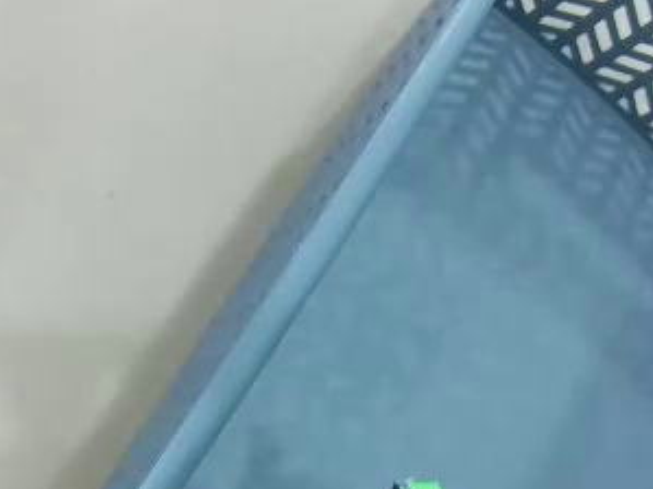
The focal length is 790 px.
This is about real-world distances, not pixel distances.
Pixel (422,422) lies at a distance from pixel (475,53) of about 14.3 centimeters.
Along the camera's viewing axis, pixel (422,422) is 26.8 centimeters out.
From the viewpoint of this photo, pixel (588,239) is 30.7 centimeters away.
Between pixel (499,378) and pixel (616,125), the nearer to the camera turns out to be pixel (499,378).
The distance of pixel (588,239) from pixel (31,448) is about 22.1 centimeters.
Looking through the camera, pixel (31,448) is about 22.7 centimeters away.
